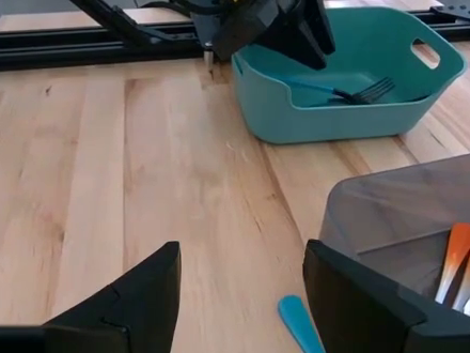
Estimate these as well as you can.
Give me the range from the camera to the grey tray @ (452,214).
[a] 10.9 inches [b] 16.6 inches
a
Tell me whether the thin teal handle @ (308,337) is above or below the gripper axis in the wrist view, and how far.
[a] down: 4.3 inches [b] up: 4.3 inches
a
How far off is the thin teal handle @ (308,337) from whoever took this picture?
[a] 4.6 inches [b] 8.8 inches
b
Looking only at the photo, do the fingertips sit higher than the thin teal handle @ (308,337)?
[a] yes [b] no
a
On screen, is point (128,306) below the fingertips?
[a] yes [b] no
a
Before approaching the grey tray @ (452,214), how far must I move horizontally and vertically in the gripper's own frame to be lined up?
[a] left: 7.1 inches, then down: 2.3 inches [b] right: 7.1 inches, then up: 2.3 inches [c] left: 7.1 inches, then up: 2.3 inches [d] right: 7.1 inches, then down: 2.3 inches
d
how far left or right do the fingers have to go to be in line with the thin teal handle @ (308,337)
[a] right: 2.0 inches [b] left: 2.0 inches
a
